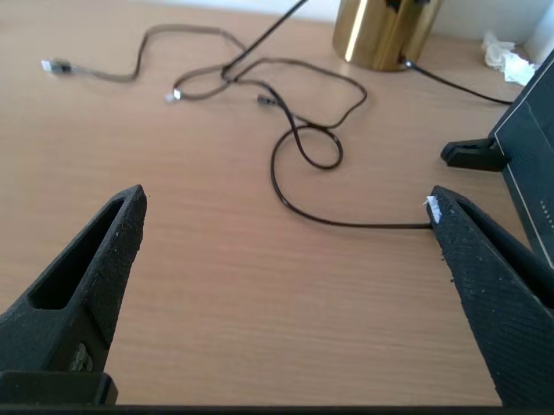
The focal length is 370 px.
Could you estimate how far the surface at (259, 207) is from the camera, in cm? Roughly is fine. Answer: Somewhere near 34 cm.
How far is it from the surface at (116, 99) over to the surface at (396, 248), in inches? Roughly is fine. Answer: I'd say 13 in.
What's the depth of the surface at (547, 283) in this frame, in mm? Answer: About 83 mm.
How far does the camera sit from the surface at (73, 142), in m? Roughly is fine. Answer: The surface at (73, 142) sits about 0.36 m away.
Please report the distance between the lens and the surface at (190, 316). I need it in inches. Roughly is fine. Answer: About 11 in.
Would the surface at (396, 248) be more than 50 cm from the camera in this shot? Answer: No.
